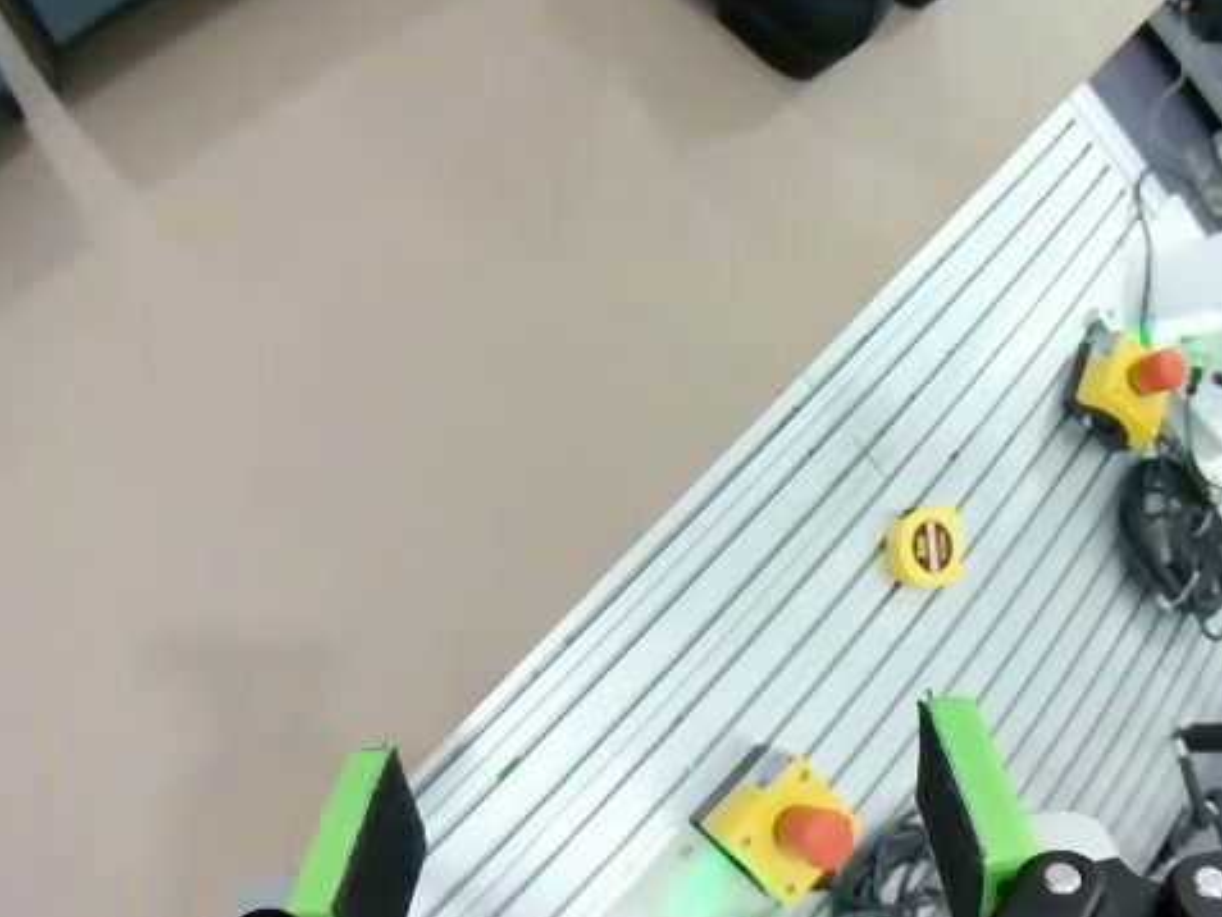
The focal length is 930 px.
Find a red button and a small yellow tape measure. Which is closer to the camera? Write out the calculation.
Red button: at (815, 836), depth ≈ 52.2 cm
Small yellow tape measure: at (923, 541), depth ≈ 67.1 cm
Depths: 52.2 < 67.1
Closer to the camera: red button
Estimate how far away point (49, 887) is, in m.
0.33
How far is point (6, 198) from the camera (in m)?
0.36
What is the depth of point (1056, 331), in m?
0.78
